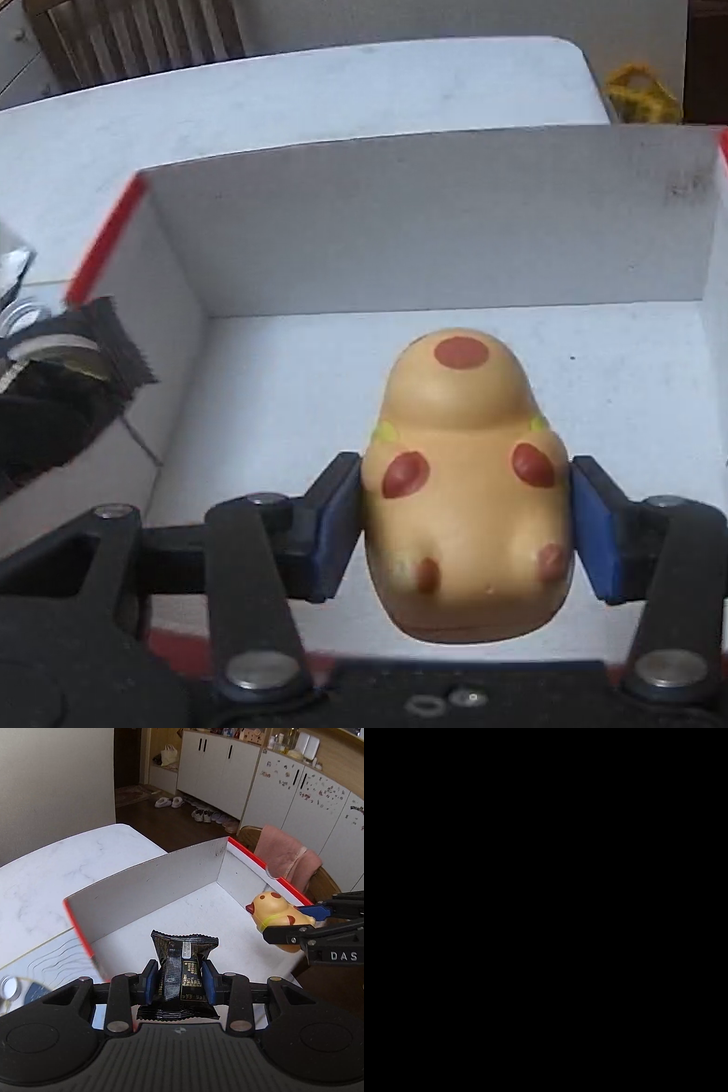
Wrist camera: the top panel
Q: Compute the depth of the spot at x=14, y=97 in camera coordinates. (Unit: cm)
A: 114.8 centimetres.
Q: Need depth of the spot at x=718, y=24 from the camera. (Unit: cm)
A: I'd say 190.5 centimetres.
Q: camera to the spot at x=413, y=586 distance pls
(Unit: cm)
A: I'd estimate 11.7 centimetres.
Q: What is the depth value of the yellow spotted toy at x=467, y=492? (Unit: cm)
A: I'd say 12.0 centimetres.
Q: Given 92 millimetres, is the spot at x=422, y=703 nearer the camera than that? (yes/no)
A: yes
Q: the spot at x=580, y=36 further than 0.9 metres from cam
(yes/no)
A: yes
